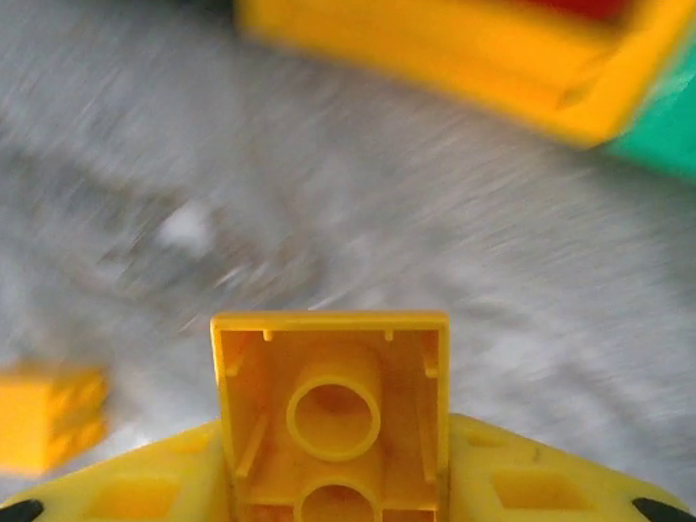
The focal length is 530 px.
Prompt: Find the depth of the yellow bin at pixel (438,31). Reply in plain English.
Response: The yellow bin at pixel (438,31) has a depth from the camera of 6.0 in.

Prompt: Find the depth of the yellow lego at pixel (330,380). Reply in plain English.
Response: The yellow lego at pixel (330,380) has a depth from the camera of 2.9 in.

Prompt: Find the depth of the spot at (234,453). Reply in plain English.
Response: The spot at (234,453) has a depth from the camera of 3.0 in.

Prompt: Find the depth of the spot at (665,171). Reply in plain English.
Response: The spot at (665,171) has a depth from the camera of 7.1 in.

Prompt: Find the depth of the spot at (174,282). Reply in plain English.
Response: The spot at (174,282) has a depth from the camera of 8.1 in.

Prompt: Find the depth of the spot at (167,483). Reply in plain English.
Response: The spot at (167,483) has a depth from the camera of 2.8 in.

